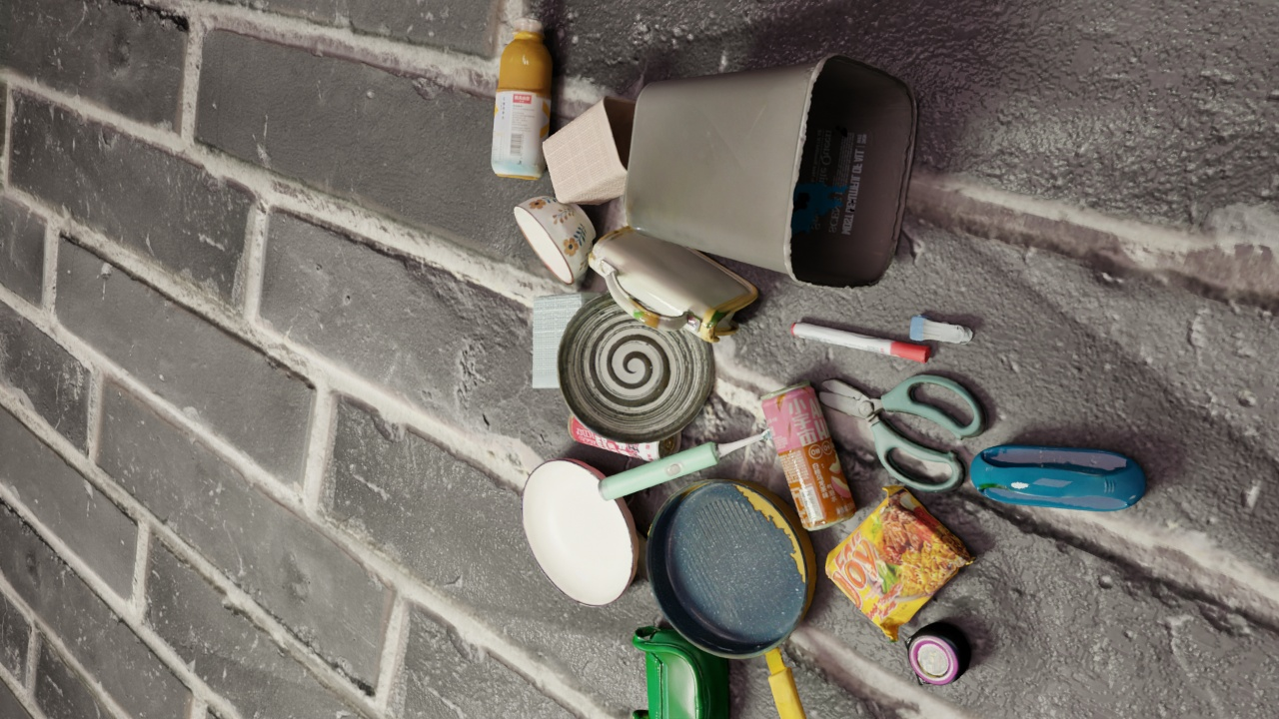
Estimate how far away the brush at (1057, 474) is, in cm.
80.6
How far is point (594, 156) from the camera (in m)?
1.010
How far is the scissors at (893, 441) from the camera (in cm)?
91.7
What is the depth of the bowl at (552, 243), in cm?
110.2
